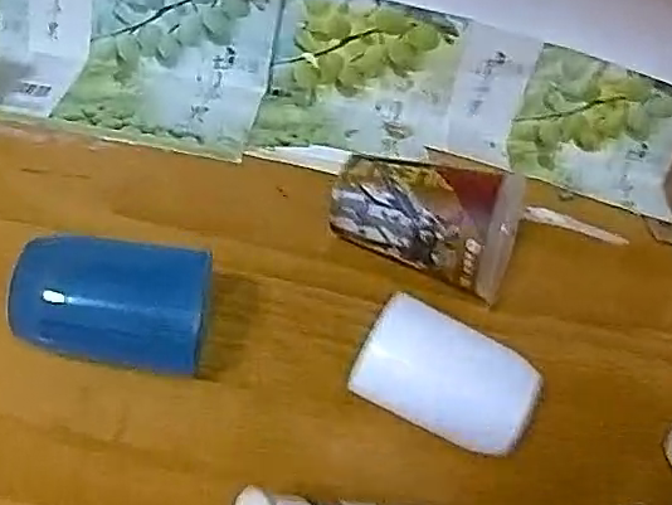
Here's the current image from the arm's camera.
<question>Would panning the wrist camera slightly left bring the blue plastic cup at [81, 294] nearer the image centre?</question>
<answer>Yes.</answer>
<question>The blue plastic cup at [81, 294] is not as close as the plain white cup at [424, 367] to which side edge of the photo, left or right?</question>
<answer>Right.</answer>
